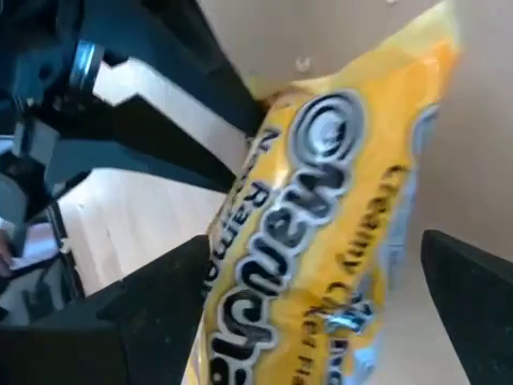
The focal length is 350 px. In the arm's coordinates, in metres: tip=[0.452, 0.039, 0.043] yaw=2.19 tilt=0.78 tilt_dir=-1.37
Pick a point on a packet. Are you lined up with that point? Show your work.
Packet: pixel (327, 203)
Spot straight below the gripper: (317, 252)
Offset right in the picture ≈ 0.011 m
Offset up in the picture ≈ 0.018 m
Picture right, in the arm's axes = (cos(yaw), sin(yaw)) = (cos(2.19), sin(2.19)) = (-0.580, 0.814)
Picture up, in the arm's axes = (-sin(yaw), cos(yaw)) = (-0.814, -0.580)
Move = offset right × picture right + offset up × picture up = 0.011 × (-0.580, 0.814) + 0.018 × (-0.814, -0.580) = (-0.021, -0.001) m
Target = tip + move = (0.452, 0.039) + (-0.021, -0.001) = (0.431, 0.038) m
Length of the move = √((-0.021)² + (-0.001)²) = 0.021 m
Lined up (within 0.02 m)? 0.021 ≥ 0.02, so no
